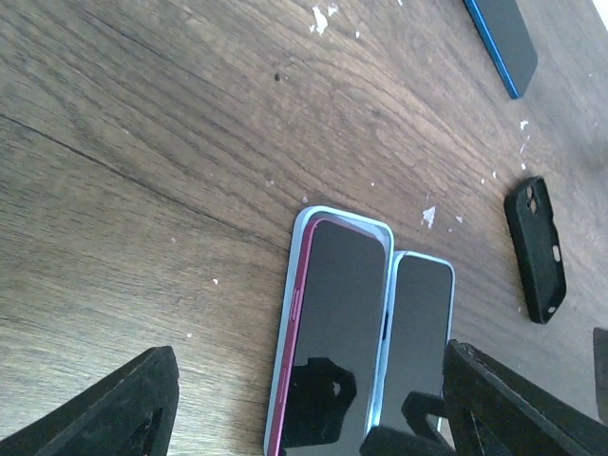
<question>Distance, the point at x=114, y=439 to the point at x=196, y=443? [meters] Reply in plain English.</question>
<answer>Between the point at x=114, y=439 and the point at x=196, y=443, the distance is 0.140 m.</answer>
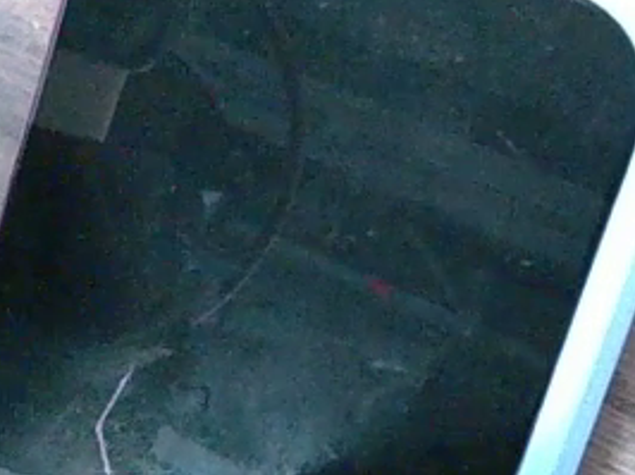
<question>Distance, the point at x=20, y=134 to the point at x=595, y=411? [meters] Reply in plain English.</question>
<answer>Between the point at x=20, y=134 and the point at x=595, y=411, the distance is 0.100 m.</answer>
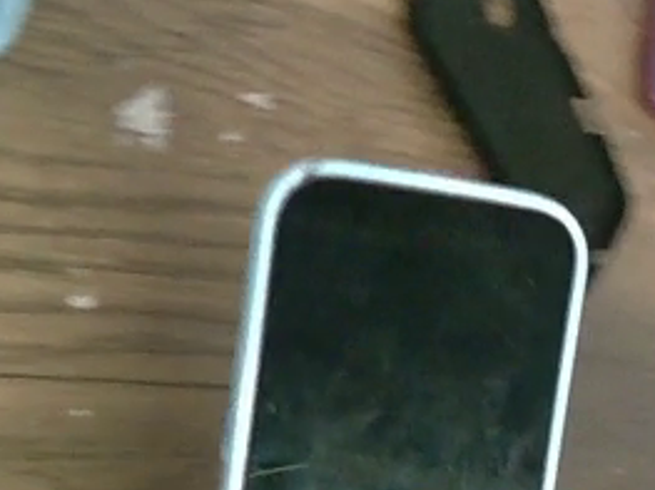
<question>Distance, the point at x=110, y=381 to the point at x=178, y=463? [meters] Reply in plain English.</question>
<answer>Between the point at x=110, y=381 and the point at x=178, y=463, the distance is 0.033 m.</answer>
